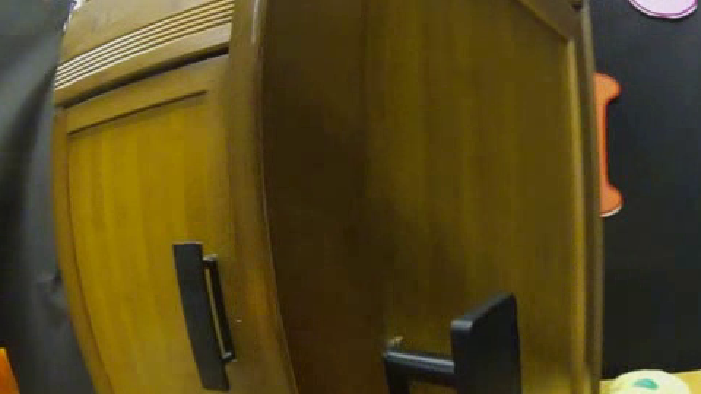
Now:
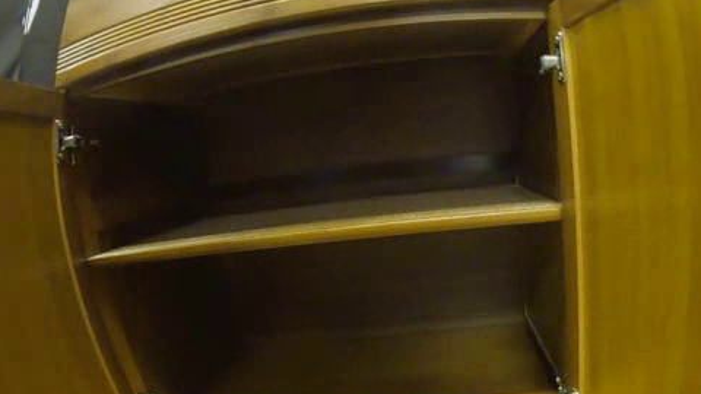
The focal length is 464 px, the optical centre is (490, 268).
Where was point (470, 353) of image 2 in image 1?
hidden
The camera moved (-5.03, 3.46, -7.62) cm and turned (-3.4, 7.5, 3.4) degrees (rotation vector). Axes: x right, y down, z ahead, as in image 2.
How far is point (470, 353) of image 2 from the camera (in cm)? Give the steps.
Same point in image 1: hidden, so can't triangulate
Depth by eye ≈ 77.1 cm
